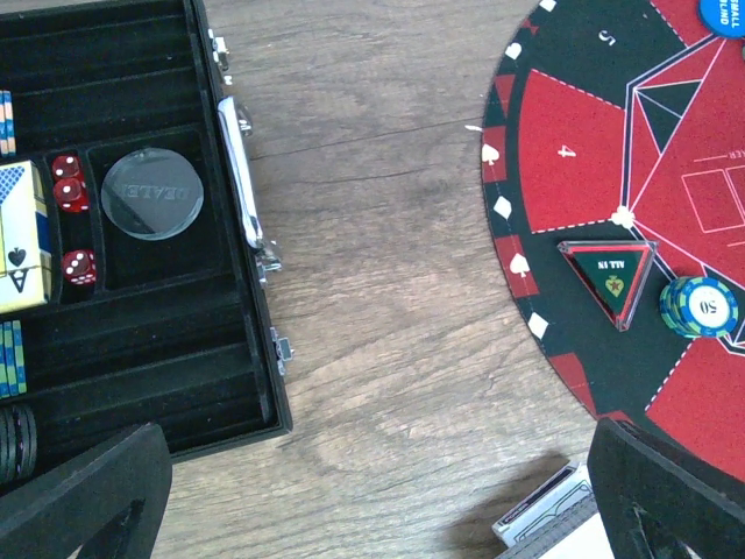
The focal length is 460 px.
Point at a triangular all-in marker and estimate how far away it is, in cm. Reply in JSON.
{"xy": [614, 268], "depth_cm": 30.7}
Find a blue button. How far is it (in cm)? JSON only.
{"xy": [719, 22], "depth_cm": 37.0}
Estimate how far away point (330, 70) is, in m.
0.338
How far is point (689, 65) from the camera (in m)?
0.360
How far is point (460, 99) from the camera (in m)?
0.339
